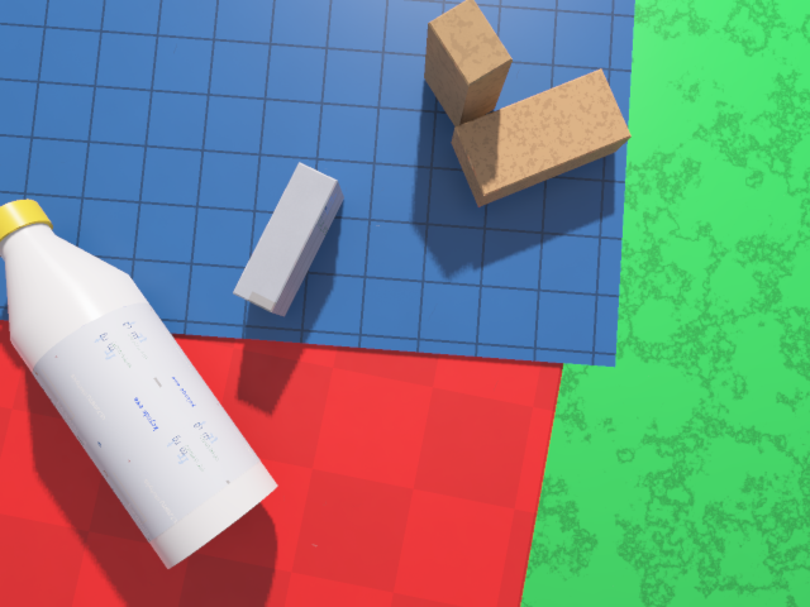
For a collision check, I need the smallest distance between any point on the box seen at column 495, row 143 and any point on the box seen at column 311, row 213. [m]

0.065

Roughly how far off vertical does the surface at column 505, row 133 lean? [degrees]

90

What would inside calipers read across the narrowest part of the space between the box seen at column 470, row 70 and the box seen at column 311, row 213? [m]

0.072

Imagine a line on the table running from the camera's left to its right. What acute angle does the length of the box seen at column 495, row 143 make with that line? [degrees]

22

